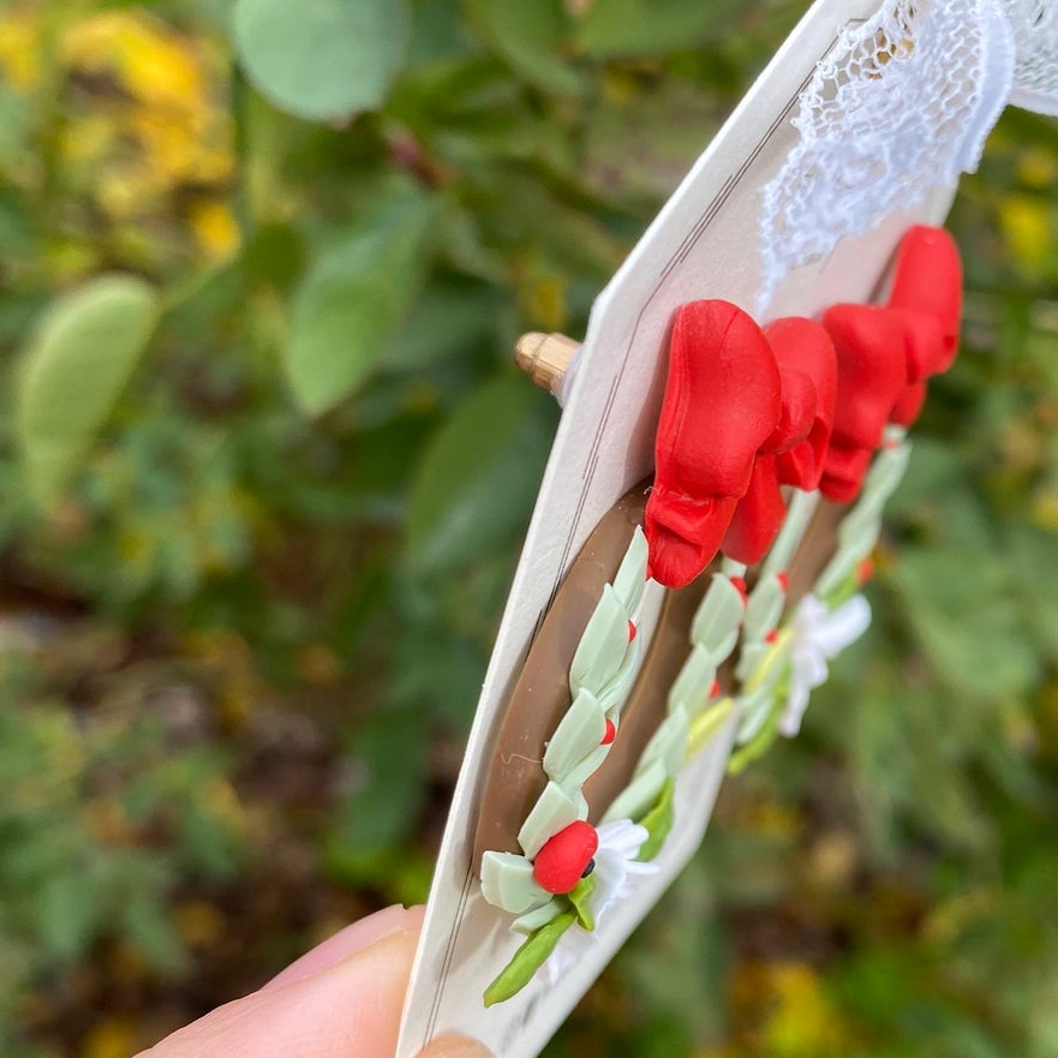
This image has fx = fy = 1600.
Looking through the camera, the red clay bow at (706, 434) is about 8.7 centimetres away.
The lace ribbon lies at roughly 9.5 centimetres from the camera.
